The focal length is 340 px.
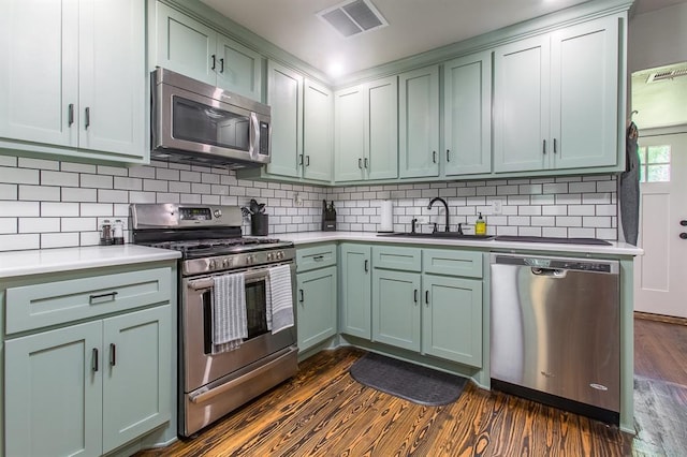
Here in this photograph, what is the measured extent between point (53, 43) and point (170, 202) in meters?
0.99

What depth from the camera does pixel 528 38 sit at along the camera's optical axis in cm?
232

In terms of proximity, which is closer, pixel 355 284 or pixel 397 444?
pixel 397 444

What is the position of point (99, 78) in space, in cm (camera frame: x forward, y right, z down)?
(169, -122, -75)

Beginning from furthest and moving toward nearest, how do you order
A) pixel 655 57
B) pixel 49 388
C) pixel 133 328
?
pixel 655 57 → pixel 133 328 → pixel 49 388

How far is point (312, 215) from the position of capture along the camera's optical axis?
354 centimetres

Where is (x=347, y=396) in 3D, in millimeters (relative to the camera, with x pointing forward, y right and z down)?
(2127, 24, 1060)

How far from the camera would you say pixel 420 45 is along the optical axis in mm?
2627

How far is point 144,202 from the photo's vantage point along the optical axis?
213cm

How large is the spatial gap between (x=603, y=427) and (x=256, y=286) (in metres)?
2.06

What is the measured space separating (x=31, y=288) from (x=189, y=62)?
59.3 inches

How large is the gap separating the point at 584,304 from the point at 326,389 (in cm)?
162

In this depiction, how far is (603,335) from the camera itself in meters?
1.83

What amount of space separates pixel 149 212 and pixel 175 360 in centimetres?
94

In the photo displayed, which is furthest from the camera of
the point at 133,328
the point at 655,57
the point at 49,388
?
the point at 655,57

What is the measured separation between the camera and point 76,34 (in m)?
1.60

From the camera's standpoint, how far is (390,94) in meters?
2.96

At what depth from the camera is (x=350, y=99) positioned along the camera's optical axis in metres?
3.20

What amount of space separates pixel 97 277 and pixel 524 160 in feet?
8.48

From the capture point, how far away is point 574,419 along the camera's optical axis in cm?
187

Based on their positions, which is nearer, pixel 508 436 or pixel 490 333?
pixel 508 436

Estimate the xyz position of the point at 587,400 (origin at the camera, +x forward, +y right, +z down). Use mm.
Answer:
(1871, 1356, 957)

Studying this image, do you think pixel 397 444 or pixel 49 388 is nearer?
pixel 49 388
